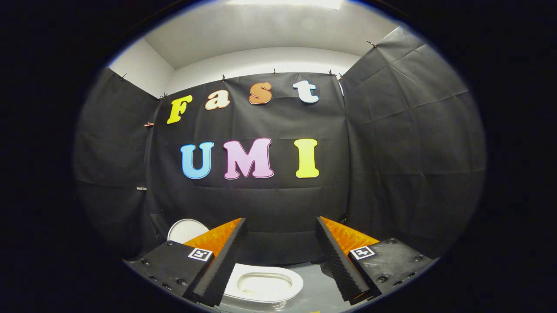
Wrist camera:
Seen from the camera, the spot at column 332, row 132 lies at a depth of 104 centimetres.
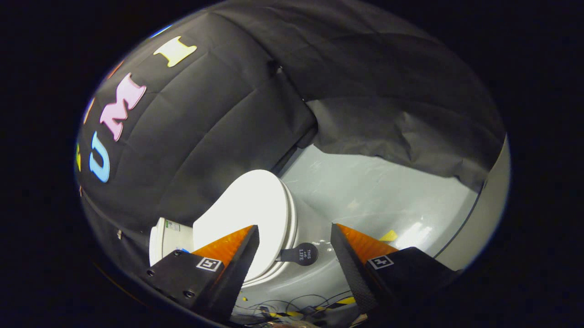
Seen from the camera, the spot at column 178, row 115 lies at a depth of 49 centimetres.
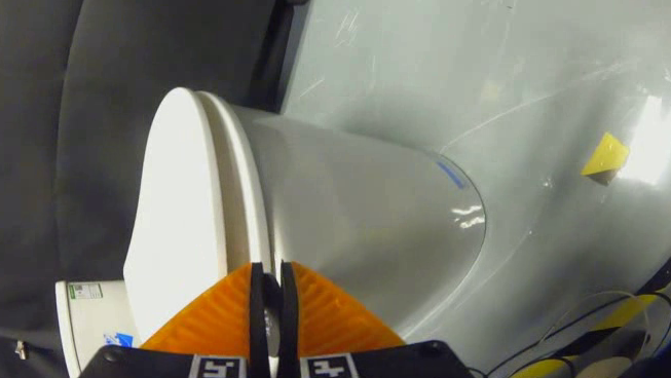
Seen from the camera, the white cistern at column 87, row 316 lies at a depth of 41 centimetres.
